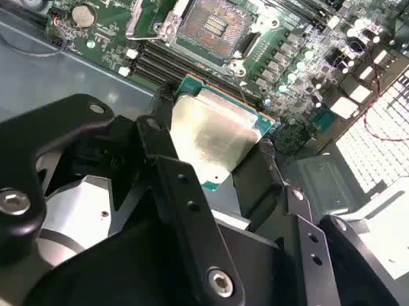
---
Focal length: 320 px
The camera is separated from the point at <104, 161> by 4.2 inches.
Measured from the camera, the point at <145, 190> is 3.7 inches away.
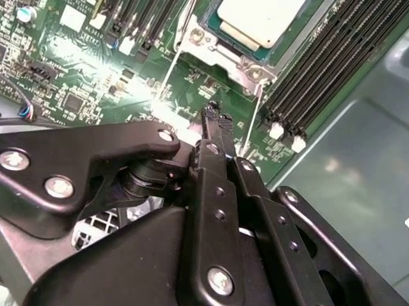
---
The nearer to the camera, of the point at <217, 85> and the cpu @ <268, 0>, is the cpu @ <268, 0>.
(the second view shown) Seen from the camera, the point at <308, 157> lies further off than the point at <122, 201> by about 5.2 inches.
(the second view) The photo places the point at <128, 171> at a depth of 4.3 inches.
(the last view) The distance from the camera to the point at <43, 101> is 8.5 inches.
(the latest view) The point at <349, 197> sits 7.4 inches from the camera.
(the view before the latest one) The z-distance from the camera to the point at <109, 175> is 4.3 inches.
